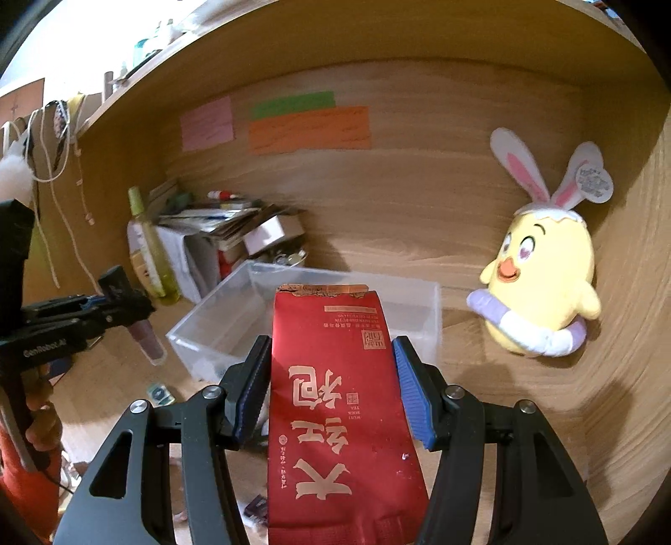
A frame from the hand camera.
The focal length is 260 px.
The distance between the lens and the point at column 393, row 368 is 10.3 centimeters.
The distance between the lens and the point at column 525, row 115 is 21.6 centimeters.
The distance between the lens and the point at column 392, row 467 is 7.0 centimeters.
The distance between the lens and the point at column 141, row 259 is 37.2 centimeters.
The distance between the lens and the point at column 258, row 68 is 26.8 centimeters.
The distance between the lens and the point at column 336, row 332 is 11.4 centimeters.
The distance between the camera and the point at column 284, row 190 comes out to 41.3 centimeters.
